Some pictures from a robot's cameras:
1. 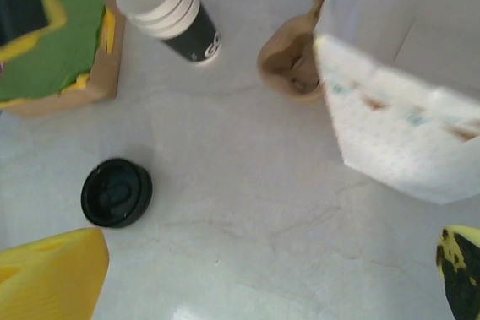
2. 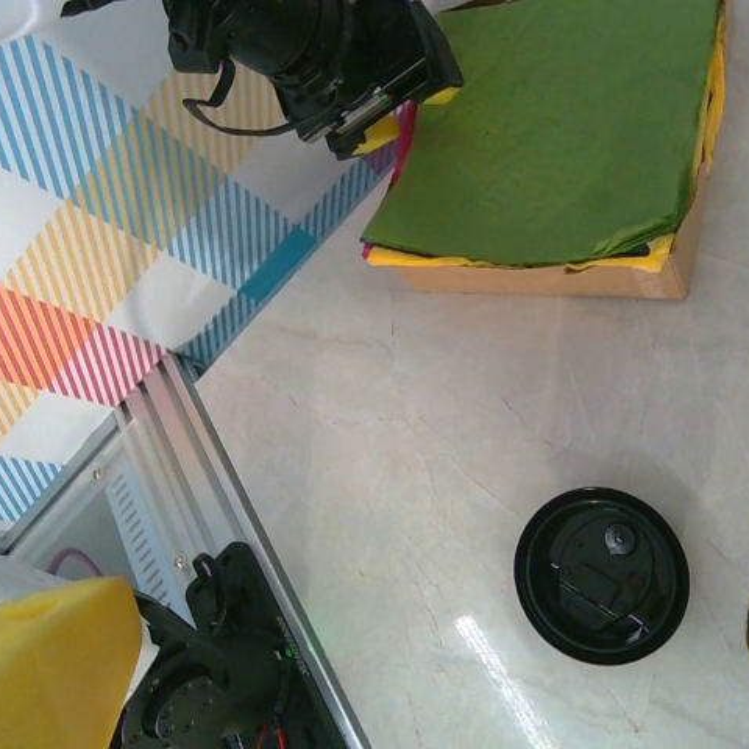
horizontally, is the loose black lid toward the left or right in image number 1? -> Left
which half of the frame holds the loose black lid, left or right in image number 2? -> Right
